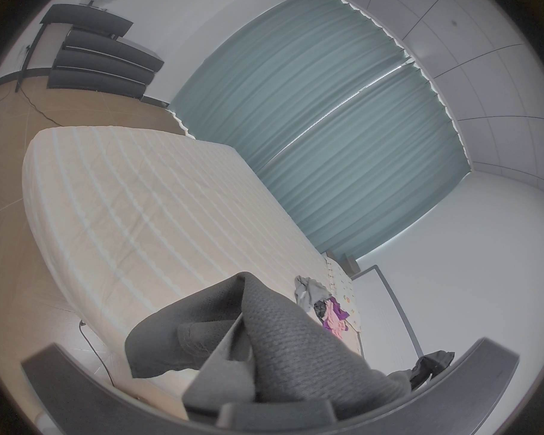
(1) Check whether the distance from the camera to the surface at (369, 260) is below 2.4 ft. (Y/N)
Solution: N
(2) So how far away from us is the surface at (145, 192) in this picture?
Solution: 1.3 ft
(3) What's the depth to the surface at (142, 246)?
Solution: 1.0 ft
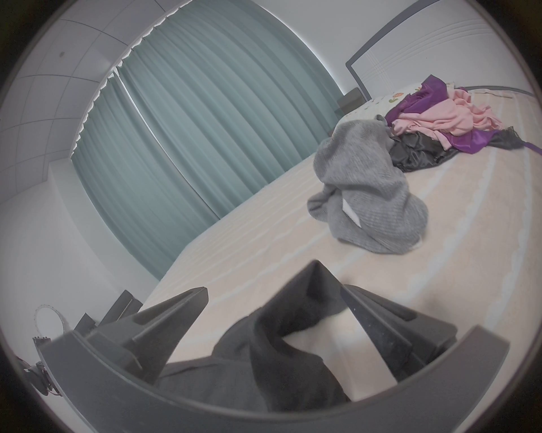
(4) Check whether the distance from the camera to the surface at (340, 164) is below 0.3 ft. (Y/N)
Solution: N
(5) So how far away from us is the surface at (295, 160) in this picture?
Solution: 4.2 ft
(6) What's the depth to the surface at (392, 297)?
Solution: 0.3 ft
